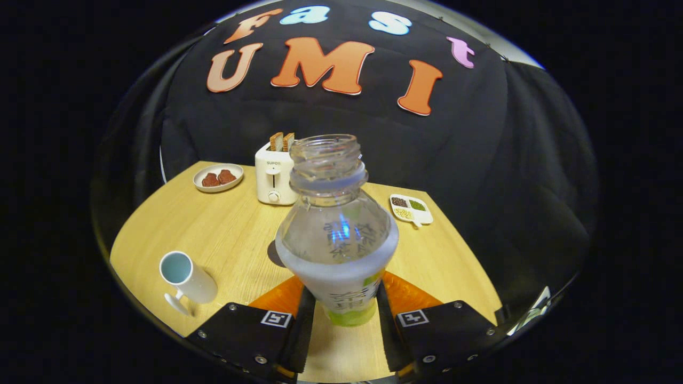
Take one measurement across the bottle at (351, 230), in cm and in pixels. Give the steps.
Actual size ≈ 5.7 cm
Edge pixels: (283, 220), (397, 238)
Apparent size = √((397 - 283)² + (238 - 220)²) = 115 px
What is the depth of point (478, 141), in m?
0.582
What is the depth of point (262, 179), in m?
0.410
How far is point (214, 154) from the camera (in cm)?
65.8
